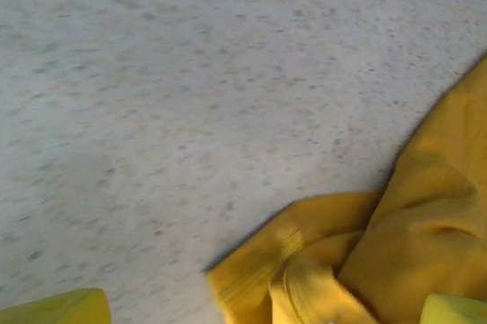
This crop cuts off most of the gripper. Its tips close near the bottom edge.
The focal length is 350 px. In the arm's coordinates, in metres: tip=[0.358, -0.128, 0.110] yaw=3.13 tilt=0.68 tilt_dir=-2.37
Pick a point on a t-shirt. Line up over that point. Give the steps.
T-shirt: at (437, 228)
Spot straight below the gripper: (171, 247)
Offset right in the image ≈ 0.134 m
Offset up in the image ≈ 0.008 m
Image right, in the arm's axes = (cos(yaw), sin(yaw)) = (cos(3.13), sin(3.13)) = (-1.000, 0.012)
Image up, in the arm's axes = (-sin(yaw), cos(yaw)) = (-0.012, -1.000)
Move = offset right * image right + offset up * image up = 0.134 * (-1.000, 0.012) + 0.008 * (-0.012, -1.000) = (-0.134, -0.006) m
Target = tip + move = (0.358, -0.128) + (-0.134, -0.006) = (0.224, -0.134) m
Distance to move = sqrt((-0.134)^2 + (-0.006)^2) = 0.134 m
Lined up before the move (within 0.02 m)? 0.134 >= 0.02, so no
